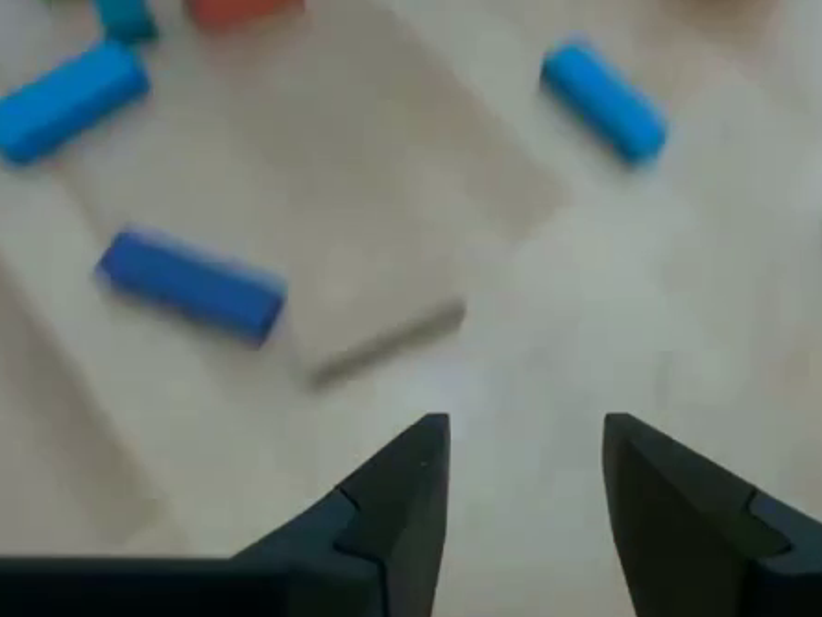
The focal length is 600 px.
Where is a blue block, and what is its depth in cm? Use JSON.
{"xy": [72, 96], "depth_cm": 28.3}
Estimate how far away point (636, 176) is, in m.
0.316
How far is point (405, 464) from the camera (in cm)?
8.2
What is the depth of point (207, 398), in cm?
25.3
